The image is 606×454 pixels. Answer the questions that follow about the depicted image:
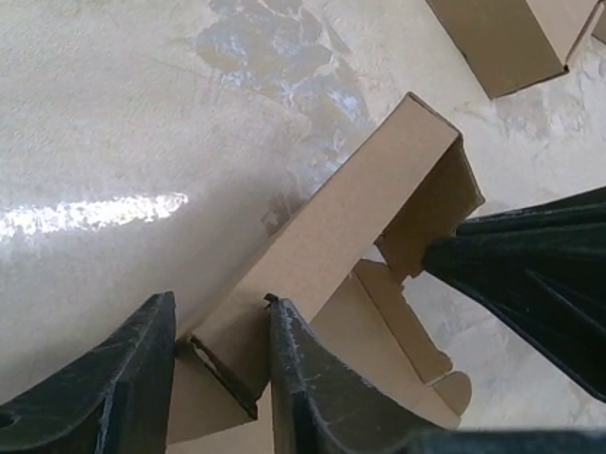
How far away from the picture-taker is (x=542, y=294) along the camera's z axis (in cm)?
20.7

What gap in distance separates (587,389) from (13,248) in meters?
0.202

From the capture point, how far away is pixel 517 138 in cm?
40.4

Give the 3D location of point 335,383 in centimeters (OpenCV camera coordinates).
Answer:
(0.5, 2.5, 9.1)

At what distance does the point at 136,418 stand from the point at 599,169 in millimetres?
477

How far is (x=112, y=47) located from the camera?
0.716 feet

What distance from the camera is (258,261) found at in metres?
0.154

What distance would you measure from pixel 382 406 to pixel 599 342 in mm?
153

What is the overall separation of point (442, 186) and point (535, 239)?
0.040 m

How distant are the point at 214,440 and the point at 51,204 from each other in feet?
0.355

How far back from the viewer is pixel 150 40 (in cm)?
23.0

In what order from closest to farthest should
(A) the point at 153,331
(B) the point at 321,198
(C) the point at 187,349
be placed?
(A) the point at 153,331 < (C) the point at 187,349 < (B) the point at 321,198

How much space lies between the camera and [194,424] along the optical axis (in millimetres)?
158

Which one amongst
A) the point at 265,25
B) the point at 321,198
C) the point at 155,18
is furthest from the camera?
the point at 265,25

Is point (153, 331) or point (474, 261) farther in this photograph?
point (474, 261)

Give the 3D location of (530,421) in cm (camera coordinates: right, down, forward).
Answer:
(13.8, 11.8, 35.9)

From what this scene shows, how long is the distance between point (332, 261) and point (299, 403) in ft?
0.282

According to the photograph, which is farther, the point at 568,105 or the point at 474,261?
the point at 568,105

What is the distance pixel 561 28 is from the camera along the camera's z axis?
1.179ft

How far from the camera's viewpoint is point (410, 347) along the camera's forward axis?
0.939ft

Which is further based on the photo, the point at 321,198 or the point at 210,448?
the point at 210,448

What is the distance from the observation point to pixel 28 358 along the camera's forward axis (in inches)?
7.13

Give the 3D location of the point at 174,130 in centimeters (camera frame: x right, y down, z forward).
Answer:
(-5.4, -4.0, 23.1)
